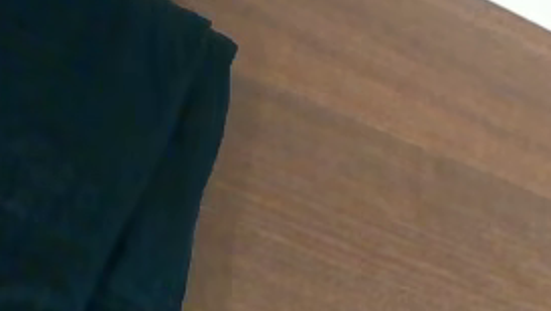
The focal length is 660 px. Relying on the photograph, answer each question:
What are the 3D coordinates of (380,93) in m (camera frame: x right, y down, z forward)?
(0.078, -0.045, 0.479)

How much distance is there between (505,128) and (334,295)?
198mm

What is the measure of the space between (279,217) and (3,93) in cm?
17.5

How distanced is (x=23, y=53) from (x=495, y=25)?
14.10 inches

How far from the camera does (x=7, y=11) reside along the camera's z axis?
36.4cm

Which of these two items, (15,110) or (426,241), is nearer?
(15,110)

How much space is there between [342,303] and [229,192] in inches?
4.03

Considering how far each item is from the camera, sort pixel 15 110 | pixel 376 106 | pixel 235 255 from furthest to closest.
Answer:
pixel 376 106, pixel 235 255, pixel 15 110

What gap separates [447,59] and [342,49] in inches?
3.45

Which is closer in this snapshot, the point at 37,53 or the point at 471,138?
the point at 37,53

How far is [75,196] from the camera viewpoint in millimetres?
340

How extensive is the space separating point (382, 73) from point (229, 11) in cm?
11.8

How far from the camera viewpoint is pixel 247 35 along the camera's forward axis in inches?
18.41

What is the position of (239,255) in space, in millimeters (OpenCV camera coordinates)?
(-21, 63, 415)

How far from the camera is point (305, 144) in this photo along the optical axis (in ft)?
1.483

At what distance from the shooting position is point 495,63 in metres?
0.517

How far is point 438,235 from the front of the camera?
45.4cm

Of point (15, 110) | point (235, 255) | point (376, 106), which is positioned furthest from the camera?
point (376, 106)

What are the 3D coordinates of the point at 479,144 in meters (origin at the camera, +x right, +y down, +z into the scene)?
(0.156, -0.009, 0.488)

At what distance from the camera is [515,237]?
0.469m

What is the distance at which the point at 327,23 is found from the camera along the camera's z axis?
48.8 cm

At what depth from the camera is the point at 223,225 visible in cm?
41.8

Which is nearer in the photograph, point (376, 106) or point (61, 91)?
point (61, 91)
